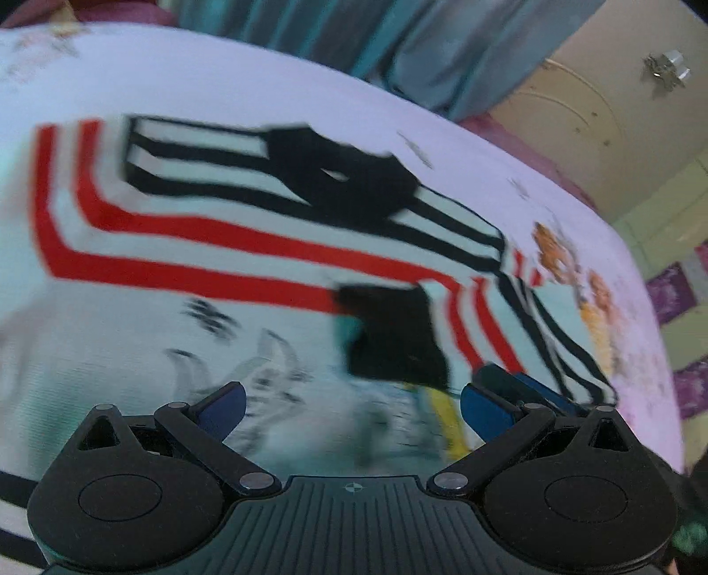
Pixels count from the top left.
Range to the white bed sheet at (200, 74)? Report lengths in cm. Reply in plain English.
25.1 centimeters from the camera.
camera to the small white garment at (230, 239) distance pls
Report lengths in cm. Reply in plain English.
Approximately 20.4 centimeters.
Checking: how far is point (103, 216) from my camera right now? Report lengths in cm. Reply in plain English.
Estimated at 16.2 centimeters.
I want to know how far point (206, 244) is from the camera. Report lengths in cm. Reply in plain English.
That's 19.5 centimeters.
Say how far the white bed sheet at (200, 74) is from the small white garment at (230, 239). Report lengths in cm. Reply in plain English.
Around 21.4 centimeters, point to point.
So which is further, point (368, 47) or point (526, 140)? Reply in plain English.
I'd go with point (526, 140).
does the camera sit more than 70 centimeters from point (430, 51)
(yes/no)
Yes
